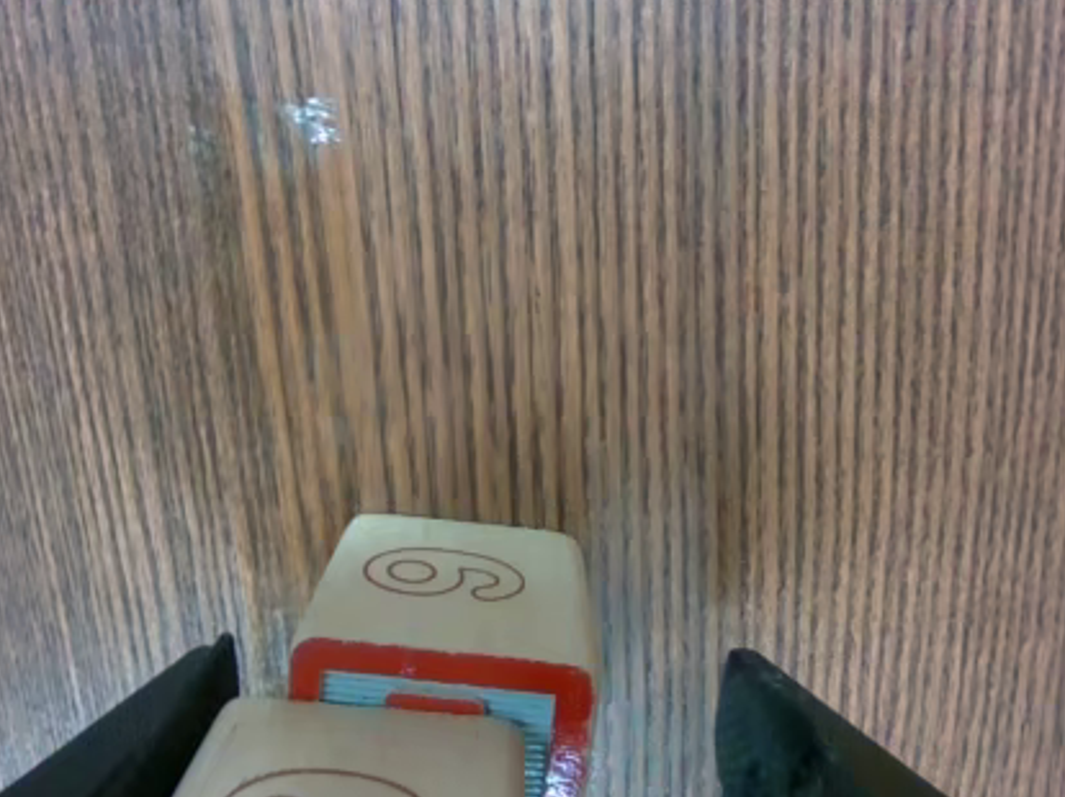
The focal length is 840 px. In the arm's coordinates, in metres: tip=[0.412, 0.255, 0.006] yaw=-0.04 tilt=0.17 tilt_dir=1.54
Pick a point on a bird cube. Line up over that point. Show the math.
Bird cube: pixel (446, 626)
Going straight down, the gripper lands at: (475, 616)
Gap right in the image ≈ -0.003 m
Gap up in the image ≈ 0.014 m
Image right, in the arm's axes = (cos(yaw), sin(yaw)) = (cos(-0.04), sin(-0.04)) = (0.999, -0.040)
Image up, in the arm's axes = (-sin(yaw), cos(yaw)) = (0.040, 0.999)
Move = gap right × image right + gap up × image up = -0.003 × (0.999, -0.040) + 0.014 × (0.040, 0.999) = (-0.002, 0.014) m
Goal = tip + move = (0.412, 0.255) + (-0.002, 0.014) = (0.410, 0.269) m
Distance to move = √((-0.002)² + 0.014²) = 0.014 m
Lined up to begin with (within 0.02 m)? 0.014 < 0.02, so yes
